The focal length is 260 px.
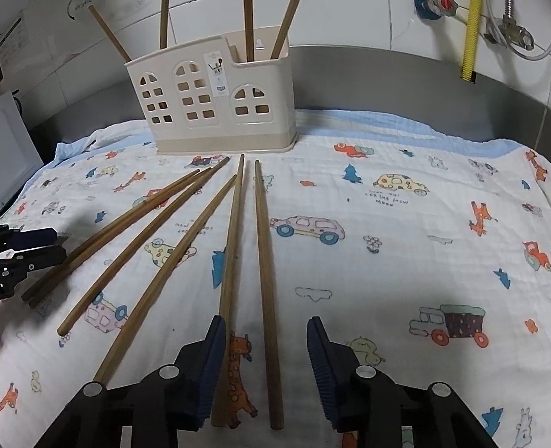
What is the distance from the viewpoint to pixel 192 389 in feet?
0.21

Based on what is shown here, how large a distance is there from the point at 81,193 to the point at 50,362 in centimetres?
25.4

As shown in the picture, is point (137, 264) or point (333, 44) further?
point (333, 44)

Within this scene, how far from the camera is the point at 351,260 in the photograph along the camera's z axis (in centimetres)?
16.8

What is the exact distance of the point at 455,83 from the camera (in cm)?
27.7

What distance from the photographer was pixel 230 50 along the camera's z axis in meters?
0.21

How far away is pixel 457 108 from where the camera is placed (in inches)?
11.86

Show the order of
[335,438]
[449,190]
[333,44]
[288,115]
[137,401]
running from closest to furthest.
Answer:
[137,401], [335,438], [449,190], [288,115], [333,44]

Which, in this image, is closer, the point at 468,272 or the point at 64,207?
the point at 468,272

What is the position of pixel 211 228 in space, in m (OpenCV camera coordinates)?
(-0.050, 0.003, 0.202)

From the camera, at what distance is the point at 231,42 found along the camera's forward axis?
257 mm

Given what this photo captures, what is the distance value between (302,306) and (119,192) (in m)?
0.26

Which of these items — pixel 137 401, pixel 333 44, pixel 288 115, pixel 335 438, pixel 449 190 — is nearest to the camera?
pixel 137 401

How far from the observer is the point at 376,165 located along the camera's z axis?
0.25m

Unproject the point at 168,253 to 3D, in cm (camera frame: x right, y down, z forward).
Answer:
(-8.3, 2.1, 18.9)

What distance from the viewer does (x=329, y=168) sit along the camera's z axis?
10.02 inches

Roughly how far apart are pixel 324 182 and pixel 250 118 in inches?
4.30

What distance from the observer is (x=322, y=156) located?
0.28 meters

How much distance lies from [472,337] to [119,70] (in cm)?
60.9

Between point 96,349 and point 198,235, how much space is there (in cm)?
11.6

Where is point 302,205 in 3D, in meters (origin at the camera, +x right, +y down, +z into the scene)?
(0.022, -0.016, 0.214)

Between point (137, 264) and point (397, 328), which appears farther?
point (137, 264)

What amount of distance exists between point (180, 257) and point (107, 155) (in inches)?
13.23
